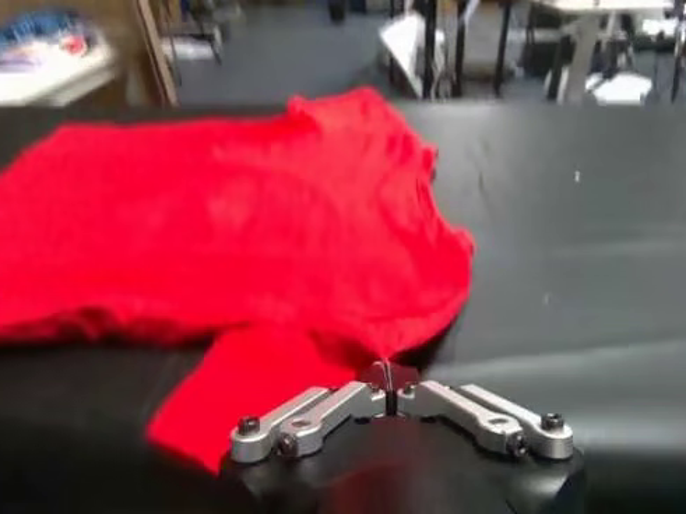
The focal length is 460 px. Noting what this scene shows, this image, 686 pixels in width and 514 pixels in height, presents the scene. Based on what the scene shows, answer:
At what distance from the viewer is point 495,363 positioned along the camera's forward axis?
271 mm

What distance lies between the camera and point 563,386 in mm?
255

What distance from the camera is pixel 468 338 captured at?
0.288 m

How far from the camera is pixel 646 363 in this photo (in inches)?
10.37

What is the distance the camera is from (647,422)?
0.234 meters

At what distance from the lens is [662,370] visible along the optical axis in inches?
10.16

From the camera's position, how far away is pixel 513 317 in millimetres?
300

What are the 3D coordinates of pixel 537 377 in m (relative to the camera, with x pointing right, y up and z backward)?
(0.113, -0.070, -0.261)

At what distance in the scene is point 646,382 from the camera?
0.254 meters

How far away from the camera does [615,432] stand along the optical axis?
231mm
